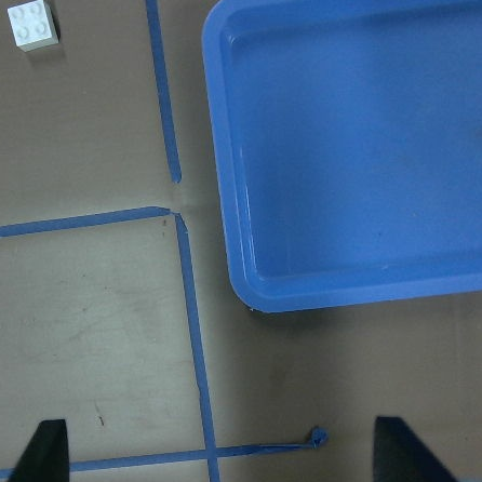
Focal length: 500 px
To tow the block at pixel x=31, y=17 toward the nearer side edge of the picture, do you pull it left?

yes

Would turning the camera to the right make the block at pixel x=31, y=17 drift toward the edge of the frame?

yes

